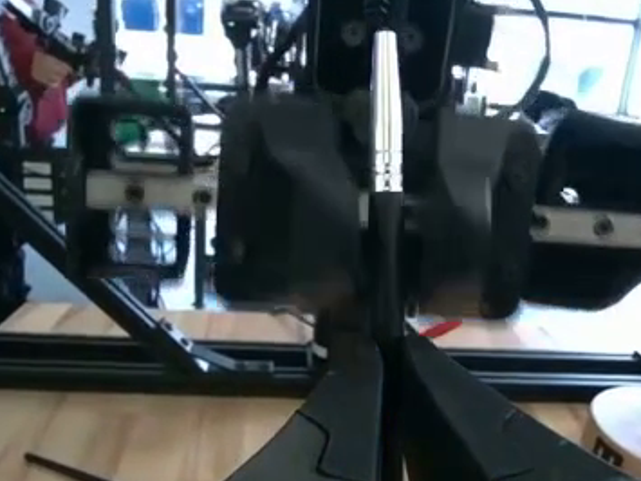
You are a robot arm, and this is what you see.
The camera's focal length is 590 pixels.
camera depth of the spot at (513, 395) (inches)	21.2
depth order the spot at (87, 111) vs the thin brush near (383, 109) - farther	spot at (87, 111)
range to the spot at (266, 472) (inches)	2.3
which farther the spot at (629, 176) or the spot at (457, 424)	spot at (629, 176)
